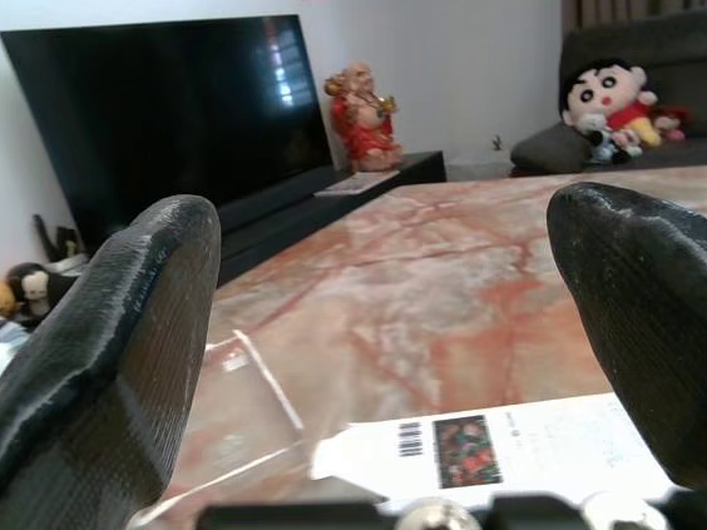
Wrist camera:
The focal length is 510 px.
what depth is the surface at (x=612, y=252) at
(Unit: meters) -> 0.079 meters
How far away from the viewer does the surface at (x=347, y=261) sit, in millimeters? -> 623 millimeters
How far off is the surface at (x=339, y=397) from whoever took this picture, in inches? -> 14.4 inches
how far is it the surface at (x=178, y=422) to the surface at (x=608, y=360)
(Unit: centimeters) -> 7.0 centimeters
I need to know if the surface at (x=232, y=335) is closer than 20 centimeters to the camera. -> no
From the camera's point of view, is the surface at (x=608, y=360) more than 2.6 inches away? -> yes
